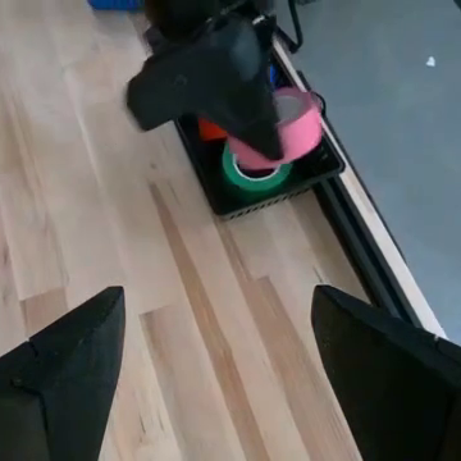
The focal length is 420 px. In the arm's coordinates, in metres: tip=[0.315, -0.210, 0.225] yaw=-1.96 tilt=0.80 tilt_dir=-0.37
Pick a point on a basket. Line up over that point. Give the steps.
Basket: at (261, 192)
Spot straight below the gripper: (204, 381)
Gap right in the picture ≈ 0.050 m
Gap up in the picture ≈ 0.149 m
Picture right, in the arm's axes = (cos(yaw), sin(yaw)) = (cos(-1.96), sin(-1.96)) = (-0.379, -0.925)
Picture up, in the arm's axes = (-sin(yaw), cos(yaw)) = (0.925, -0.379)
Move = gap right × picture right + gap up × picture up = 0.050 × (-0.379, -0.925) + 0.149 × (0.925, -0.379) = (0.119, -0.103) m
Target = tip + move = (0.315, -0.210) + (0.119, -0.103) = (0.434, -0.313) m
Length of the move = √(0.119² + (-0.103)²) = 0.157 m
Lined up to begin with (within 0.02 m)? 0.157 ≥ 0.02, so no
